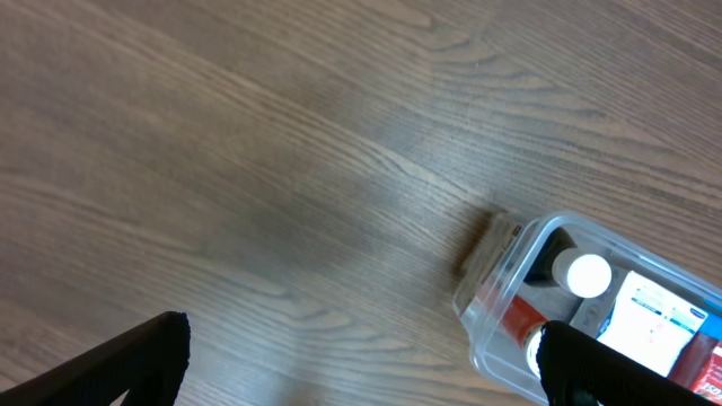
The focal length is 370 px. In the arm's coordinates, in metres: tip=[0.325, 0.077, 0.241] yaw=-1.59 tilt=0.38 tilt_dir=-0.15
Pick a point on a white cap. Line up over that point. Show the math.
White cap: at (580, 268)
Going straight down, the gripper lands at: (347, 217)
Error right in the picture ≈ 0.150 m
Error up in the picture ≈ -0.018 m
Picture right, in the arm's axes = (cos(yaw), sin(yaw)) = (cos(-1.59), sin(-1.59)) = (-0.019, -1.000)
Picture up, in the arm's axes = (-sin(yaw), cos(yaw)) = (1.000, -0.019)
Move = error right * picture right + error up * picture up = 0.150 * (-0.019, -1.000) + (-0.018) * (1.000, -0.019) = (-0.021, -0.150) m
Target = tip + move = (0.325, 0.077) + (-0.021, -0.150) = (0.304, -0.073) m
Distance to move = sqrt((-0.021)^2 + (-0.150)^2) = 0.151 m
Lined up before moving (within 0.02 m)? 0.151 >= 0.02, so no
